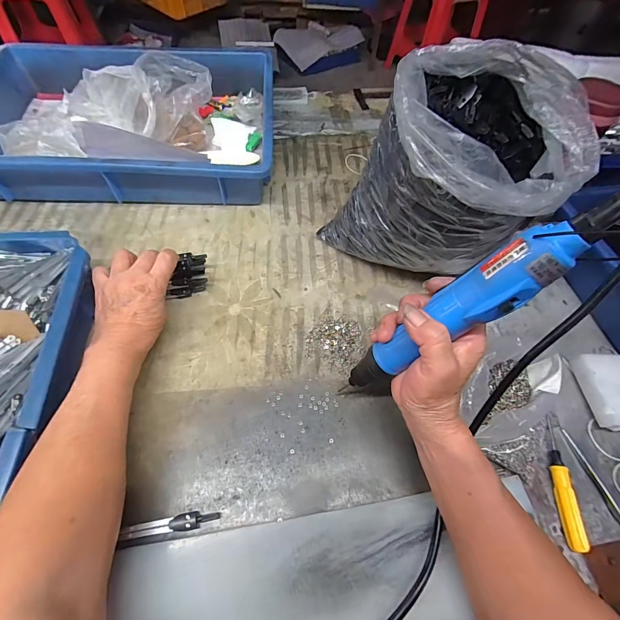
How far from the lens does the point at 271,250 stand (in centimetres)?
47.2

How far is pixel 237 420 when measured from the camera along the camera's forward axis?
352 millimetres

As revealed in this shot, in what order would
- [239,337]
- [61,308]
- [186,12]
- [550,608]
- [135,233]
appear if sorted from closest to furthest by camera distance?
[550,608] < [61,308] < [239,337] < [135,233] < [186,12]

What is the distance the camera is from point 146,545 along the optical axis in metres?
0.288

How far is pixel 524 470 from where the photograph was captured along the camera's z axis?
326mm

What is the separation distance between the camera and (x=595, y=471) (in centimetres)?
33.2

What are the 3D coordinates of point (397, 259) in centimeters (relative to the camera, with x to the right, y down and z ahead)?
(10.4, -6.1, 40.5)

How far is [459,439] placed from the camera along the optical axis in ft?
0.852

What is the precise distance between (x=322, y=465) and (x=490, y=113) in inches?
15.37

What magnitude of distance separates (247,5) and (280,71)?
0.556 meters

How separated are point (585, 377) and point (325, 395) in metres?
0.286

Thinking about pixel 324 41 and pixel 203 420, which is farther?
pixel 324 41

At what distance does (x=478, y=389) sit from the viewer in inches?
12.96

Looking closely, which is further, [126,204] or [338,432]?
[126,204]

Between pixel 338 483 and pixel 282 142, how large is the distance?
524 millimetres

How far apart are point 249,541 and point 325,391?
15.2 centimetres

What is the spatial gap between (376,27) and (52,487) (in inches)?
85.90

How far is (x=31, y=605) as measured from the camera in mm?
181

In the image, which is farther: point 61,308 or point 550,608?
point 61,308

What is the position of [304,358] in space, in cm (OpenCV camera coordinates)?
(-0.7, 5.7, 39.3)

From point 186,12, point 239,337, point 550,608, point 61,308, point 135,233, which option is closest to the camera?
point 550,608

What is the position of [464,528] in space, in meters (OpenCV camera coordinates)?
(0.118, 0.167, 0.259)

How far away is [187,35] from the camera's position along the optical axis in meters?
1.791
